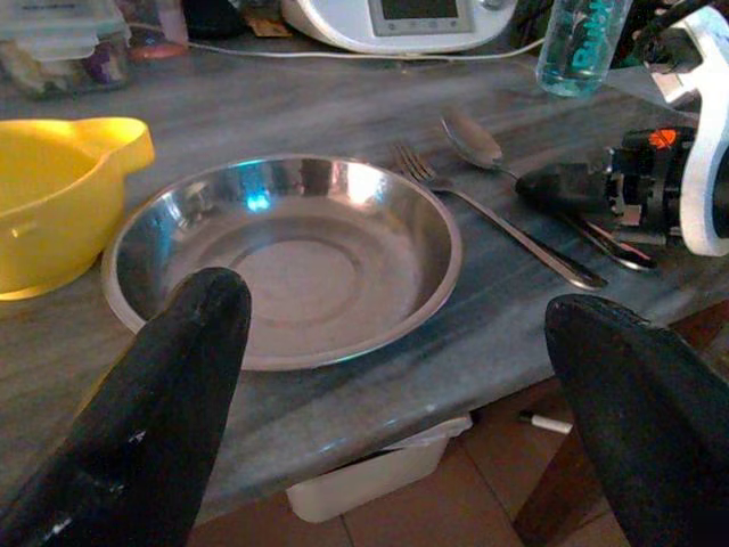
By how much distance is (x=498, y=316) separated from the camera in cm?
22.0

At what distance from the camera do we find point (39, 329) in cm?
20.3

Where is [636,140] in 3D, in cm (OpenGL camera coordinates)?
(13.3, 6.3, -22.6)

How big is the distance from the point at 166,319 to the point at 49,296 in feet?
0.599

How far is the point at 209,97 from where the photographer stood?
1.393ft

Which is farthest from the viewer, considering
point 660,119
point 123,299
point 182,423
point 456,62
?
point 456,62

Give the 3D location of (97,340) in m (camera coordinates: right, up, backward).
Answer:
(-0.117, -0.031, -0.199)

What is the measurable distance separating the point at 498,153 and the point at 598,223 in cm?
10.2

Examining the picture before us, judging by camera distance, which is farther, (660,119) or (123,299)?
(660,119)

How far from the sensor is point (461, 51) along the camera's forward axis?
56.0cm

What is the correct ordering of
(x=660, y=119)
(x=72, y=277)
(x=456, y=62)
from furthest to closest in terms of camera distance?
(x=456, y=62), (x=660, y=119), (x=72, y=277)

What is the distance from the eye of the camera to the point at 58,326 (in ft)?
0.669

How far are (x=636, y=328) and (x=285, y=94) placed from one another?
423mm

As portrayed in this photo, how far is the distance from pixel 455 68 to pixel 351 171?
12.74 inches

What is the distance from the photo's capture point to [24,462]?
0.523ft

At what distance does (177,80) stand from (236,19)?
0.182 metres

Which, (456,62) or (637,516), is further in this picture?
(456,62)

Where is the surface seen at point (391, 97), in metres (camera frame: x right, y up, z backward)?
(0.024, 0.165, -0.442)

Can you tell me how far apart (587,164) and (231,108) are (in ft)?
0.979

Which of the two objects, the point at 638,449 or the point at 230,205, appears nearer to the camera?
the point at 638,449

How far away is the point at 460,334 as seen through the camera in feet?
0.689

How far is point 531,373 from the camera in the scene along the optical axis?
0.199m

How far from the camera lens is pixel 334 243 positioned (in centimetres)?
25.2
